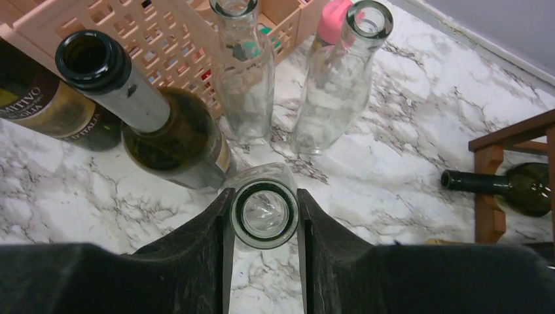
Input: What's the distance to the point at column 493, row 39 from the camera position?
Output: approximately 47.1 cm
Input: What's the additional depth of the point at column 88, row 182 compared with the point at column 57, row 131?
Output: approximately 9.3 cm
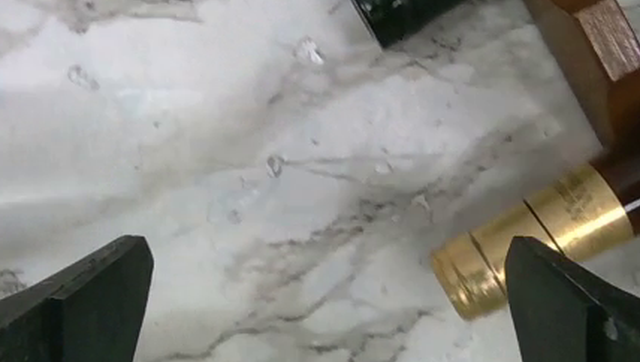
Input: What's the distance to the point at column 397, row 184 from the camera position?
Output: approximately 25.1 cm
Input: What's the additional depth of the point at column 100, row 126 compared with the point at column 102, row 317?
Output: approximately 12.6 cm
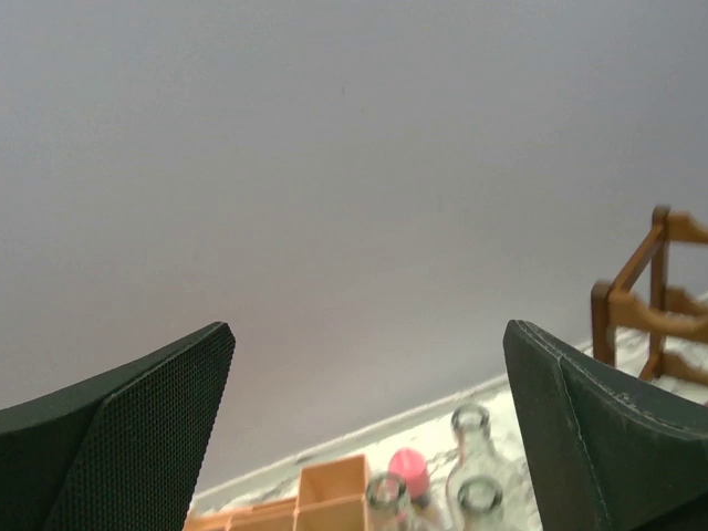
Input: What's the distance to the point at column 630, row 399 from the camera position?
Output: approximately 8.0 cm
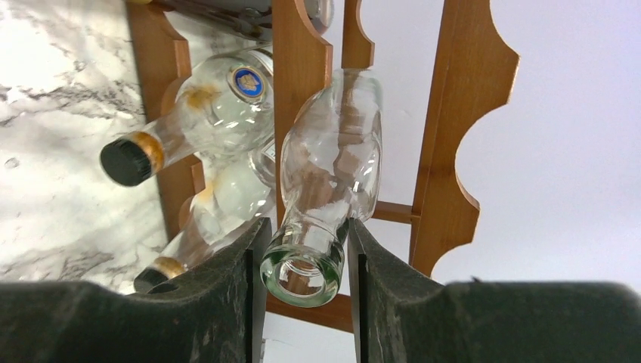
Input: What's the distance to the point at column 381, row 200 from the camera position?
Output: approximately 55.3 cm
